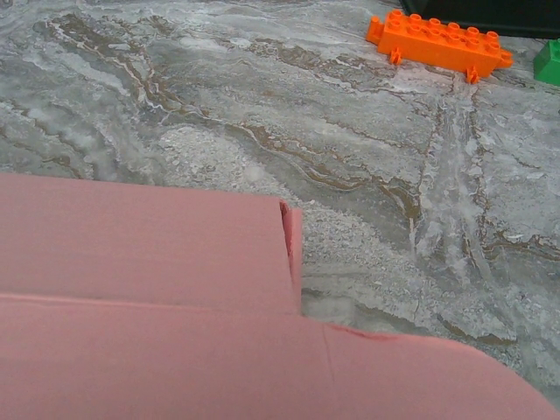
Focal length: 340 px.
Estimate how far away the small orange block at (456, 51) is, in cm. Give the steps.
Real span ≈ 12.0 cm
Edges: (368, 30), (511, 64)
Apparent span = sqrt((511 - 368)^2 + (64 - 30)^2) = 147 px
Distance from the camera = focal length * real span / apparent span = 340 * 12.0 / 147 = 27.8 cm
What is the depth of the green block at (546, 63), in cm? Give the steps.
Real span ≈ 3.3 cm
Edges: (546, 44), (546, 81)
Apparent span = 81 - 44 = 37 px
Distance from the camera = focal length * real span / apparent span = 340 * 3.3 / 37 = 30.3 cm
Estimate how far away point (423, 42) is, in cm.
27.3
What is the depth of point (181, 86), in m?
0.244
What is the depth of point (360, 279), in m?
0.178
